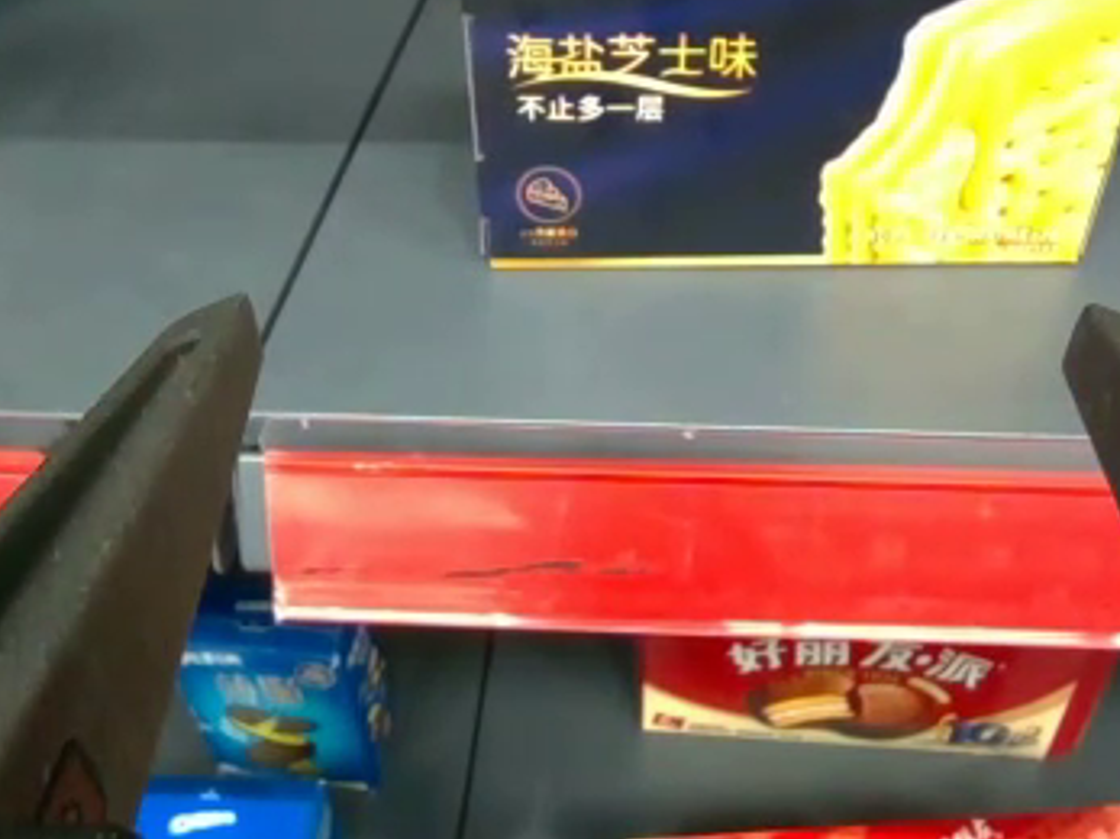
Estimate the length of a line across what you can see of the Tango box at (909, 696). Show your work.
True span ≈ 25.5 cm
Endpoints: (645, 682), (1093, 706)
Span in the image = √((1093 - 645)² + (706 - 682)²) = 449 px
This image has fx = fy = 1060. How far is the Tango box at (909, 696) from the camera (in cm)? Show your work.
Distance from the camera = focal length · true span / span in the image = 1060 · 25.5 / 449 = 60.2 cm
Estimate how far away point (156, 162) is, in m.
0.338
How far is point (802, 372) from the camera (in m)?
0.260
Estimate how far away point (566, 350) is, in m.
0.266
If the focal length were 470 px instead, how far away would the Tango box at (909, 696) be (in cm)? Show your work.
Distance from the camera = focal length · true span / span in the image = 470 · 25.5 / 449 = 26.7 cm
